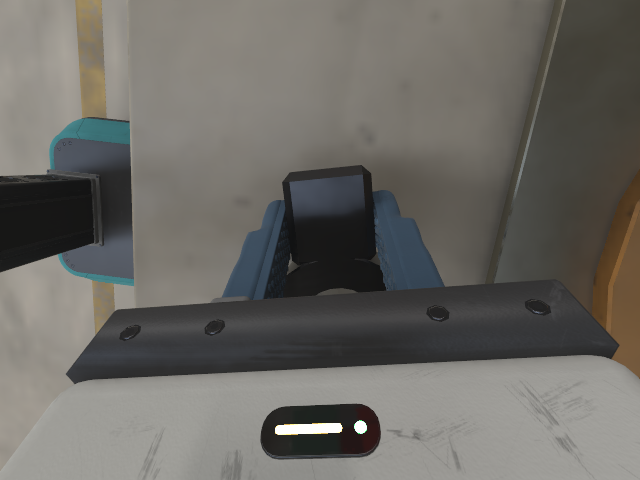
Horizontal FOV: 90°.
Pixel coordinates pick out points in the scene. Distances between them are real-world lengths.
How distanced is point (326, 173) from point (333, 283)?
0.051 meters

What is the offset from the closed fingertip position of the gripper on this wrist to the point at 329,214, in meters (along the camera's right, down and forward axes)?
(-0.001, 0.003, -0.022)

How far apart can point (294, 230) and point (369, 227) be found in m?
0.034

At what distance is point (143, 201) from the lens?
0.720 ft

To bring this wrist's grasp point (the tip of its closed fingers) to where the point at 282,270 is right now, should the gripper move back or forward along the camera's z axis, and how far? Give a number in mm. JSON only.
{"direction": "back", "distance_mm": 33}

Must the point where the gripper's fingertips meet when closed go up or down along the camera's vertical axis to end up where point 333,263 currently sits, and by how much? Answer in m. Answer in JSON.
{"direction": "down", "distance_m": 0.025}

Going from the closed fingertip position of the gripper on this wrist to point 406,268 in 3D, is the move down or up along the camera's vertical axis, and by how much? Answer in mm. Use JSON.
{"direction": "down", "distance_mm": 23}

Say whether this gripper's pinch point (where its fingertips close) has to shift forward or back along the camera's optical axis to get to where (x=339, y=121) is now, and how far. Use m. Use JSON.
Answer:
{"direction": "forward", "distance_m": 0.037}

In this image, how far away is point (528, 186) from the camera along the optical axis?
193 mm

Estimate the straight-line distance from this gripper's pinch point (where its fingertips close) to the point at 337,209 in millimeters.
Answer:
23

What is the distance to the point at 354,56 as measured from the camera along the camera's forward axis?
0.628ft

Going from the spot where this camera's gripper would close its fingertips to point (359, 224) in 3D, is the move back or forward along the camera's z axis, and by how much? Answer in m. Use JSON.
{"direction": "back", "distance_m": 0.021}

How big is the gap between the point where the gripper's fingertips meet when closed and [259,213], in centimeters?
7.1

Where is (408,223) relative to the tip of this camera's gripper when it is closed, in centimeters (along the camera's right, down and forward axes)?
(2.9, 0.8, -3.8)

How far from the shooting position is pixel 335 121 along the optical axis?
20.0 cm

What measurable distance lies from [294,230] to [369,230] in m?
0.034

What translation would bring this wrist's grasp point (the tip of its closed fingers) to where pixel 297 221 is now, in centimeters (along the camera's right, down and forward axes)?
(-1.6, 0.6, -2.0)

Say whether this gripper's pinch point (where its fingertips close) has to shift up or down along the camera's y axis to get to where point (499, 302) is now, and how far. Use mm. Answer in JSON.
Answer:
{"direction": "down", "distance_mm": 28}

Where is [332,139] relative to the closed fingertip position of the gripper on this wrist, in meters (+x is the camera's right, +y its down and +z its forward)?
(0.002, -0.050, 0.040)

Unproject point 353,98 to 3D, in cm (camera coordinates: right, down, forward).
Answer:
(2.1, -8.8, 19.7)
